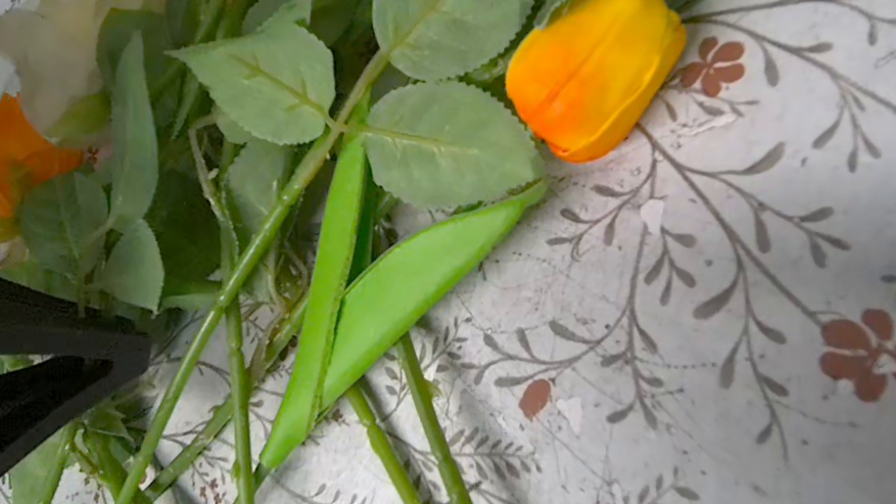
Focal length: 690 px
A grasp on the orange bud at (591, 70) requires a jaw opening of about 1.2 inches.
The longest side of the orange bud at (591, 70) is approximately 1.7 inches.
